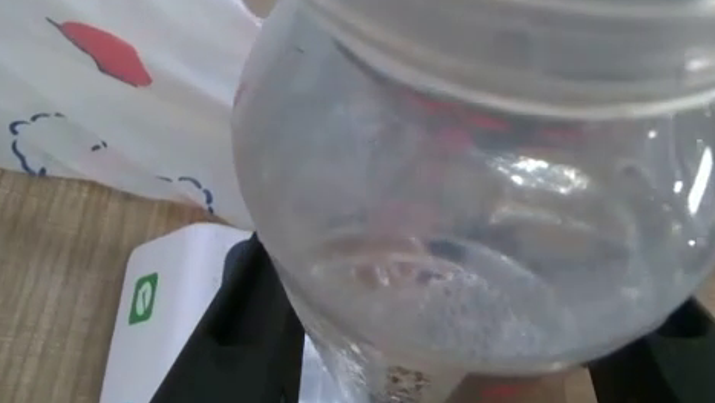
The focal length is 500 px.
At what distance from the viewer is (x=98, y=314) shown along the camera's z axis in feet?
0.644

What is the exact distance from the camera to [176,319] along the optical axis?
0.169m

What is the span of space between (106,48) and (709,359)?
6.54 inches

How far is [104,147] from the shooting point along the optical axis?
18.7 cm

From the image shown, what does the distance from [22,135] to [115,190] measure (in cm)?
4.1

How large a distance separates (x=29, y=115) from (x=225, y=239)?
7.7 centimetres

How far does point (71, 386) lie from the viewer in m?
0.182

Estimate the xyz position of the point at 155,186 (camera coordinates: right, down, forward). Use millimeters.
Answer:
(-80, -6, 205)

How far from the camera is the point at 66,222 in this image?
0.199 meters

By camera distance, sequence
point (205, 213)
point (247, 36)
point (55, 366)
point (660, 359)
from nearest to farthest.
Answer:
point (660, 359)
point (247, 36)
point (55, 366)
point (205, 213)

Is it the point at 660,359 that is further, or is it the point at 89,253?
the point at 89,253

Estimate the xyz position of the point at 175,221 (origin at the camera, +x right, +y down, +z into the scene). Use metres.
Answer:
(-0.080, 0.009, 0.228)

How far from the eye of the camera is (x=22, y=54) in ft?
0.527

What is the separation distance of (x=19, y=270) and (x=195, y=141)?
0.078m

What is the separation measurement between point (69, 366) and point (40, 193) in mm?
65

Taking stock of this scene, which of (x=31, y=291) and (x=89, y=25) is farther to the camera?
(x=31, y=291)

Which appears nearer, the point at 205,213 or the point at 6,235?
the point at 6,235

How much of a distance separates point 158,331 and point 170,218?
0.068m

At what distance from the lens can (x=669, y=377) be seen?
68mm

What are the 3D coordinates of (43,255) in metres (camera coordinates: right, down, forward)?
(-0.115, 0.020, 0.190)

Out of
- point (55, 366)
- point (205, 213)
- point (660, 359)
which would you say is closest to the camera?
point (660, 359)

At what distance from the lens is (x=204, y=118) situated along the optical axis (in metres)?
0.167

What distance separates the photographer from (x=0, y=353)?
0.172 metres
